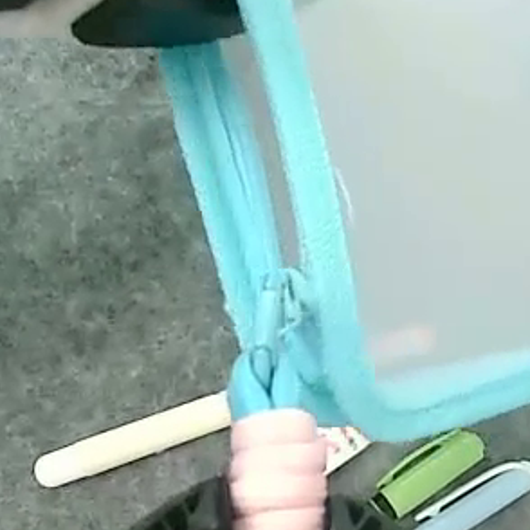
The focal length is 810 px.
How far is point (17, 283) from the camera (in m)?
0.27
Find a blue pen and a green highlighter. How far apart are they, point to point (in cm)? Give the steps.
Blue pen: at (507, 482), depth: about 29.6 cm
Green highlighter: at (455, 451), depth: about 28.9 cm
Offset in the image plane: about 2.3 cm
Depth offset = 29.6 - 28.9 = 0.7 cm
Distance = sqrt(offset in the image plane^2 + depth offset^2) = sqrt(2.3^2 + 0.7^2) = 2.4 cm
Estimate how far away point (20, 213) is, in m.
0.27
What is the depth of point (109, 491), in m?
0.27
